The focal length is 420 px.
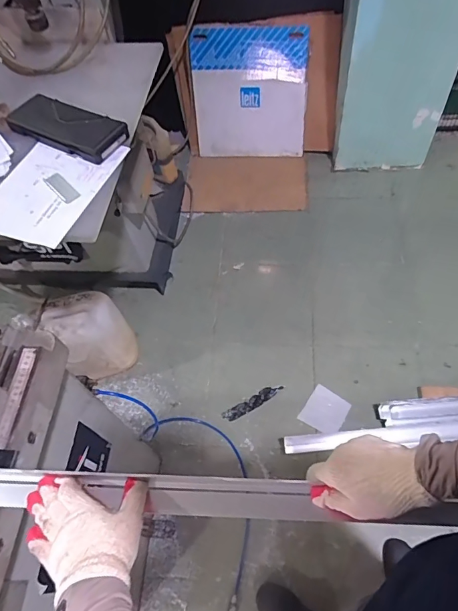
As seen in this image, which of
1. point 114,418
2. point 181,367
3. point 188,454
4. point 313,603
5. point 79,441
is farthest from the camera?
point 181,367

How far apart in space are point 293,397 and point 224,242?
82.3 centimetres

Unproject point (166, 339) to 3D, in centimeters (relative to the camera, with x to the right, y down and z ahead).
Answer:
(-25.4, 14.4, 172.6)

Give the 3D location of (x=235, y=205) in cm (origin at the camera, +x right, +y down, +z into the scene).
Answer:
(3.9, -49.5, 211.3)

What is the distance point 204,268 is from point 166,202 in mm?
432

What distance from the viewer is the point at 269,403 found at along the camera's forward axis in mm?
1547

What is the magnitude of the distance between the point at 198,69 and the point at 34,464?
2.10 m

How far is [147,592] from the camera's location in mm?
1287

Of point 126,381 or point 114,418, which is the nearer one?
point 114,418

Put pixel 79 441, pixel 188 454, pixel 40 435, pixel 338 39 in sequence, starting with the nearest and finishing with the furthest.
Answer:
pixel 40 435 < pixel 79 441 < pixel 188 454 < pixel 338 39

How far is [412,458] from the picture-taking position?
0.43m

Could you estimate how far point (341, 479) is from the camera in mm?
460

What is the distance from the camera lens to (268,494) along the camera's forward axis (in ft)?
1.71

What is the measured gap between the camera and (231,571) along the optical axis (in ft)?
4.23

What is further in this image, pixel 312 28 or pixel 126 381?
pixel 312 28

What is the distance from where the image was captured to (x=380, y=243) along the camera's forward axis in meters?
1.93

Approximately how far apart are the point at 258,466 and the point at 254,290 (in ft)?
2.52

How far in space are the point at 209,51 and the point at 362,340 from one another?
1608mm

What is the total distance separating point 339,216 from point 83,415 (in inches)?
60.79

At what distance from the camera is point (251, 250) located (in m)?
1.99

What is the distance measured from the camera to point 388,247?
1916 mm

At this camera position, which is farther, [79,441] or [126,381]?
[126,381]

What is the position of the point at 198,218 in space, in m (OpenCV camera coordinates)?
(-0.150, -0.435, 2.142)
